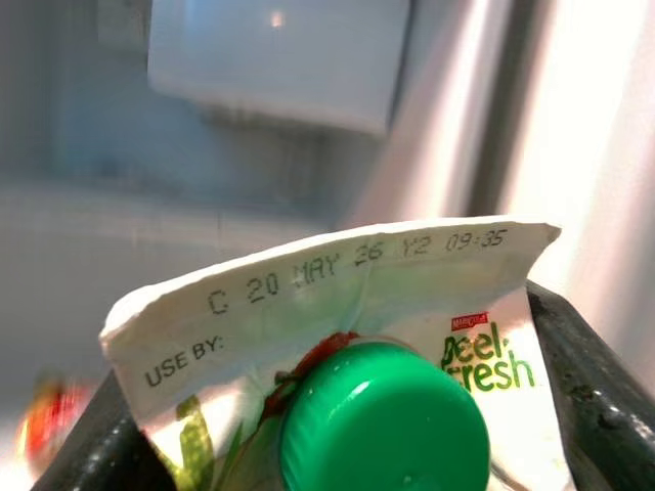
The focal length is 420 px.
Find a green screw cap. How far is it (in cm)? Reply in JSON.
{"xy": [385, 429], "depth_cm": 5.9}
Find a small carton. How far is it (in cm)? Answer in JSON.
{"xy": [348, 327], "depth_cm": 6.9}
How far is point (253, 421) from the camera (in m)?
0.061
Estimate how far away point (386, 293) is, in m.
0.071
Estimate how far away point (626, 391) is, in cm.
6.1
